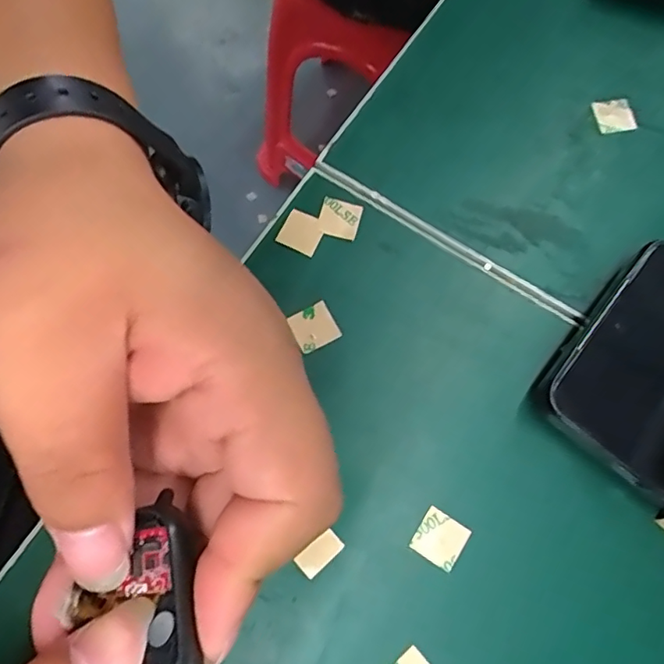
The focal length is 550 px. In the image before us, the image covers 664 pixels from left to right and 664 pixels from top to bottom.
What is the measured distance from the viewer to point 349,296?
0.20 meters

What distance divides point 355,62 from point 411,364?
569 mm

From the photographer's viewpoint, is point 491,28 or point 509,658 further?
point 491,28

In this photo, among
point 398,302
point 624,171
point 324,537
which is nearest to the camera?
point 324,537

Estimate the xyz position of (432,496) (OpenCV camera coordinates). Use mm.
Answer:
(34, 55, 183)

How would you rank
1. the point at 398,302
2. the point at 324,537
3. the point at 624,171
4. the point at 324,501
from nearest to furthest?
1. the point at 324,501
2. the point at 324,537
3. the point at 398,302
4. the point at 624,171

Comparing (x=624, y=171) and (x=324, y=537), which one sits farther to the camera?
(x=624, y=171)

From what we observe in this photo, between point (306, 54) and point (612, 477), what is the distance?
69.0 centimetres

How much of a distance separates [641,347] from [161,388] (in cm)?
16.3

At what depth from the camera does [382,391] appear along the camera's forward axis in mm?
192

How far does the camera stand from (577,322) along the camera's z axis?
0.663ft

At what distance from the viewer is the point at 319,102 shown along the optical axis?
109.0cm

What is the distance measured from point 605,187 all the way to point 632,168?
1.4cm

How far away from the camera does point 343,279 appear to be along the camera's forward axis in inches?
7.96

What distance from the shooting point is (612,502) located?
182 mm

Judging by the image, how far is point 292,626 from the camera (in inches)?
6.71

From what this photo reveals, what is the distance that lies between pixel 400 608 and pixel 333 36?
2.119ft

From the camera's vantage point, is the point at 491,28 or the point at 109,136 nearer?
the point at 109,136

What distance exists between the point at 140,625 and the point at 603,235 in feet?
0.66

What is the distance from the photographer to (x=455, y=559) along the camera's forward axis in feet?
0.58

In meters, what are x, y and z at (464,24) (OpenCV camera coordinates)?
(0.064, -0.148, 0.265)

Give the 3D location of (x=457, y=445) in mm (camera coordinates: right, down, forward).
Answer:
(43, 39, 186)

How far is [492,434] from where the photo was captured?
0.19 meters
